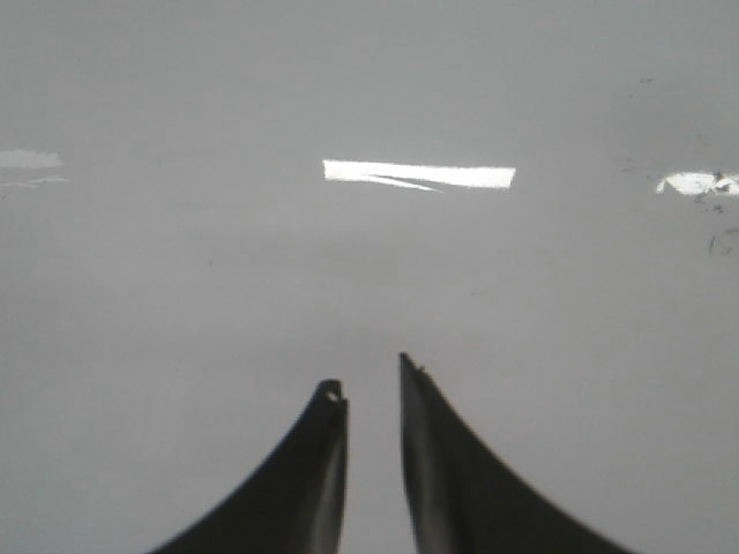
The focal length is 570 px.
Prompt: the depth at point <370, 479>?
Response: Roughly 15.8 inches.

Prompt: the depth at point <687, 128>?
Response: Roughly 14.6 inches.

Prompt: the depth at point <27, 359>?
Response: Roughly 15.7 inches.

Prompt: the depth at point <105, 58>?
Response: Roughly 14.9 inches.

Prompt: the depth at point <663, 94>?
Response: Roughly 14.6 inches.

Prompt: the depth at point <59, 314>?
Response: Roughly 15.5 inches.

Prompt: What's the camera depth reading for point <635, 302>?
Response: Roughly 15.2 inches.

